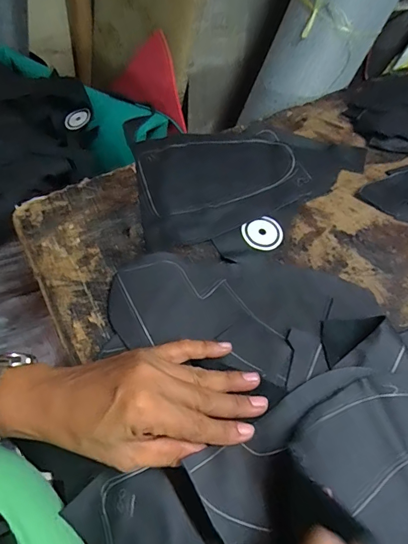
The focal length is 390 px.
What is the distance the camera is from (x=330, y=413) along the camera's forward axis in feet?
0.925

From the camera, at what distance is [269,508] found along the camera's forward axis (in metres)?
0.256

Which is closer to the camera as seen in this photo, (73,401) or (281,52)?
(73,401)

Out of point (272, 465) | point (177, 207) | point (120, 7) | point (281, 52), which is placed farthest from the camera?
point (120, 7)

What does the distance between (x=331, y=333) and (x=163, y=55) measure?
1.505 feet

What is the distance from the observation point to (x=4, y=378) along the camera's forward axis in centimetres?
26.7

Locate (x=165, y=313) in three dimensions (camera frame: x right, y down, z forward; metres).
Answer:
(-0.032, 0.035, 0.334)

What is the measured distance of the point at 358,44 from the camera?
458 millimetres

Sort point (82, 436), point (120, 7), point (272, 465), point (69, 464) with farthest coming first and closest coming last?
point (120, 7) → point (69, 464) → point (272, 465) → point (82, 436)

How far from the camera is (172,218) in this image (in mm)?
376

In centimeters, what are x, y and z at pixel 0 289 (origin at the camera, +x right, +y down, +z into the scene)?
(-31.8, 2.8, 61.3)

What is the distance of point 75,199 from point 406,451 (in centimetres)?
35.5

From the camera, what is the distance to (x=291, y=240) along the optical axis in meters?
0.385

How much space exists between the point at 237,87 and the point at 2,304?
1.815 ft

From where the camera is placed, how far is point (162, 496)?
0.268 m

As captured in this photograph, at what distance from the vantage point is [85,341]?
0.324 meters

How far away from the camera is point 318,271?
0.373 m

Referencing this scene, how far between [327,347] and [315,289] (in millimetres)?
60

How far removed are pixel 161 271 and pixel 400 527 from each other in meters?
0.253

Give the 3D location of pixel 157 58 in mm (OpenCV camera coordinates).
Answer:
(-67, -310, 570)

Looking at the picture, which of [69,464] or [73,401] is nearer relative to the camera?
[73,401]

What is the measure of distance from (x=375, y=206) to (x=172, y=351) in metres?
0.271

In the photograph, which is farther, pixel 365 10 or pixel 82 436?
pixel 365 10
